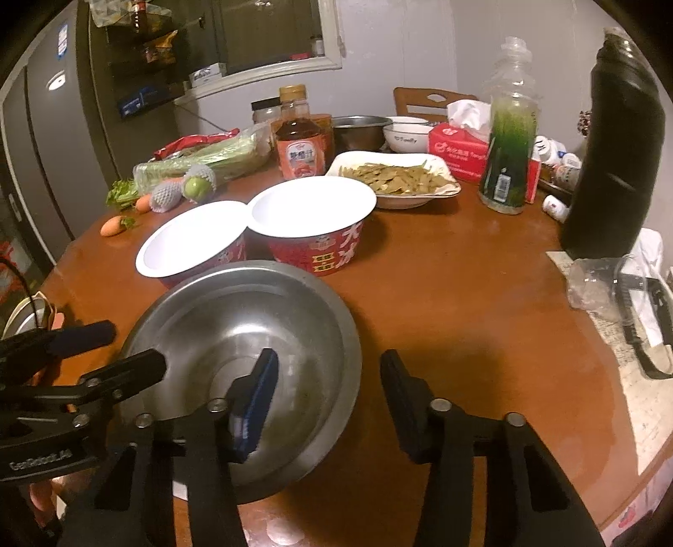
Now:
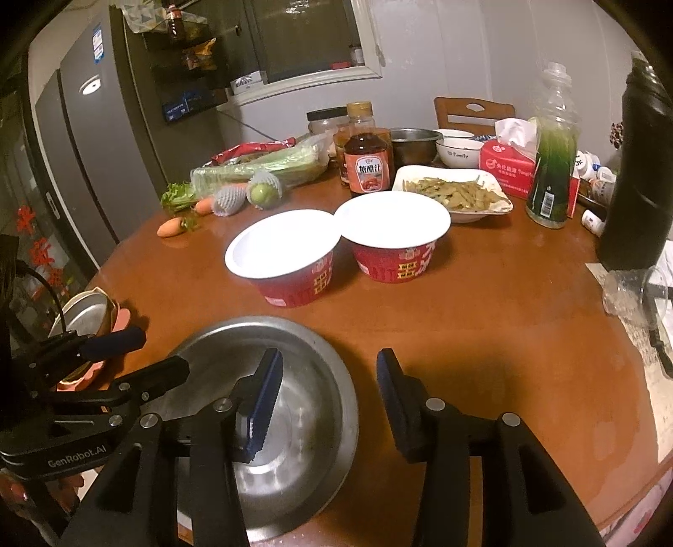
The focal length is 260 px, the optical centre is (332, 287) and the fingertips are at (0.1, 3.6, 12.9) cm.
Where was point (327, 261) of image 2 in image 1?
[233, 255]
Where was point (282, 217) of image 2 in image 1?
[200, 210]
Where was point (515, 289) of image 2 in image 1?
[458, 280]
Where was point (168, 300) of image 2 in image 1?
[100, 302]
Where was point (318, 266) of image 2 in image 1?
[221, 261]
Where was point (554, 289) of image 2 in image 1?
[506, 280]
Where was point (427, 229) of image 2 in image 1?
[346, 216]
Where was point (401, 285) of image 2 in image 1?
[320, 280]
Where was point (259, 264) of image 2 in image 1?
[171, 262]
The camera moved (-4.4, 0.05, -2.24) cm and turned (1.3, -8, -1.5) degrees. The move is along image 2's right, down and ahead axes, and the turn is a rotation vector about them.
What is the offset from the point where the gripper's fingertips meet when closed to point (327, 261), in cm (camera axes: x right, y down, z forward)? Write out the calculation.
Match in image 1: (233, 255)
Lens distortion: too large to triangulate
Depth by eye ≈ 21.6 cm
Right of the camera = (x − centre x) × depth ÷ focal length = (327 − 332) × 21.6 ÷ 260 = -0.4 cm
Down from the camera = (y − centre y) × depth ÷ focal length = (261 − 287) × 21.6 ÷ 260 = -2.2 cm
From the fingertips = (right, down, depth) − fingertips = (-0.4, -2.2, 21.6) − (0.1, 3.6, 12.9) = (-0.5, -5.8, 8.7) cm
Is that point where the fingertips would close? no
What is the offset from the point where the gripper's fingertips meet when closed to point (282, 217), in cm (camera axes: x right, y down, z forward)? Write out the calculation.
Match in image 1: (200, 210)
Lens distortion: too large to triangulate
Depth by eye ≈ 26.6 cm
Right of the camera ≈ -5.3 cm
Down from the camera ≈ -7.5 cm
From the fingertips = (right, down, depth) − fingertips = (-5.3, -7.5, 26.6) − (0.1, 3.6, 12.9) = (-5.4, -11.1, 13.7) cm
Is that point where the fingertips would close? no
